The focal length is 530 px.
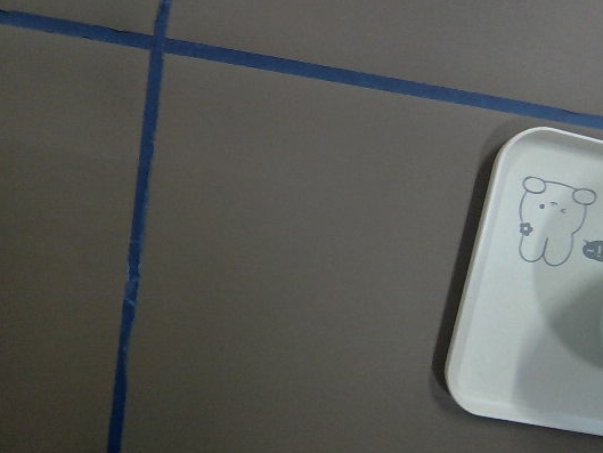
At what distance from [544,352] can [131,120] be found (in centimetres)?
35.8

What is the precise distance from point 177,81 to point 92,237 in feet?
0.41

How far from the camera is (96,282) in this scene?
376 mm

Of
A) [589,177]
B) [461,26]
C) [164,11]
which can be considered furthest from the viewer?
[589,177]

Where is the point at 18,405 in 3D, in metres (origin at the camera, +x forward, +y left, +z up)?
(0.381, 0.205, -0.130)

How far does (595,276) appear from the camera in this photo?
41.8cm

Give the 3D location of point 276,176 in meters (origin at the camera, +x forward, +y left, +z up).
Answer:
(0.380, 0.018, 0.036)

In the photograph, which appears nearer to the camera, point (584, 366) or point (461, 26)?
point (461, 26)

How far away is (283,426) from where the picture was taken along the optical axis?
1.333 feet

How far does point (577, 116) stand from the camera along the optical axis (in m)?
0.40

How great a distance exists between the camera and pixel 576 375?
0.43 meters

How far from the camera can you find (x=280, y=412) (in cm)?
40.5

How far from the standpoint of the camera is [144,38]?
0.36 m

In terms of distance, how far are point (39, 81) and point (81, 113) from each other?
34 millimetres

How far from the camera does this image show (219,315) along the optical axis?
389 mm

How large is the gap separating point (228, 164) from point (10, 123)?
14.9cm

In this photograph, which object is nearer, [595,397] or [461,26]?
[461,26]

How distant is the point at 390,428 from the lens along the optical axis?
0.42m

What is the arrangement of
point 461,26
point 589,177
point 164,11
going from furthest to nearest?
point 589,177, point 461,26, point 164,11

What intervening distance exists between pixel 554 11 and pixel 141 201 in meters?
0.33

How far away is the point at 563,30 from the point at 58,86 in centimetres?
36.2

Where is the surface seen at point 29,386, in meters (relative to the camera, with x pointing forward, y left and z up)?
(0.380, 0.197, -0.116)

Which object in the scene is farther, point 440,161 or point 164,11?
point 440,161
